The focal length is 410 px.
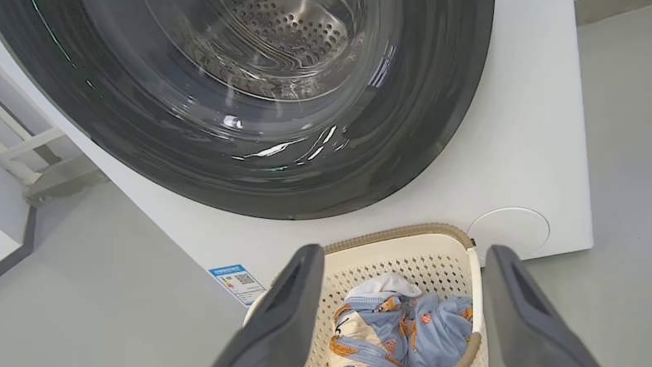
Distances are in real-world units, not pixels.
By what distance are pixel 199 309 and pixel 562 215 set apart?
658 millimetres

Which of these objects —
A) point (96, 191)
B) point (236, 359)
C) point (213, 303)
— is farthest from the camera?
point (96, 191)

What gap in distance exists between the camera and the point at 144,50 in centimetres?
47.1

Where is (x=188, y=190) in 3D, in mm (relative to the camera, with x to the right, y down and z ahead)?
(-158, 8, 517)

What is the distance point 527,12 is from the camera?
33.0 cm

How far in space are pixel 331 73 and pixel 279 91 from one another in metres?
0.074

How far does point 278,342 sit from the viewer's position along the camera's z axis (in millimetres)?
77

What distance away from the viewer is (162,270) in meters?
0.992

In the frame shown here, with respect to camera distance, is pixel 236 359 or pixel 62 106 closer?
pixel 236 359

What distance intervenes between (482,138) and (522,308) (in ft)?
1.213

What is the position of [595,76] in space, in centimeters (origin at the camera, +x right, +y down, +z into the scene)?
(56.0, -22.6, 79.1)

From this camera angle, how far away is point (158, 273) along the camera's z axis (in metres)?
0.987

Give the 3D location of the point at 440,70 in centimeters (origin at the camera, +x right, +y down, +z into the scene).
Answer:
(9.6, -9.6, 34.1)

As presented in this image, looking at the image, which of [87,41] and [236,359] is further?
[87,41]

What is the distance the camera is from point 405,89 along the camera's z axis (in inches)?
14.56

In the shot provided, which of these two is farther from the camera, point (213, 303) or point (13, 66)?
point (213, 303)

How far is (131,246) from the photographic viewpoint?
3.811 feet

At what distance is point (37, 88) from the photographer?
1.511 feet

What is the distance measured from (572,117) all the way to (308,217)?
12.08 inches

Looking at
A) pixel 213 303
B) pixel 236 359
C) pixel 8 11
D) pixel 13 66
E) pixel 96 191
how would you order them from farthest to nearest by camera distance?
pixel 96 191, pixel 213 303, pixel 13 66, pixel 8 11, pixel 236 359

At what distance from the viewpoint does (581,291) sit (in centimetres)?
47.2

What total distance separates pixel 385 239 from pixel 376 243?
1.4 cm

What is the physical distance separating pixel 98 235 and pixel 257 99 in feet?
3.442
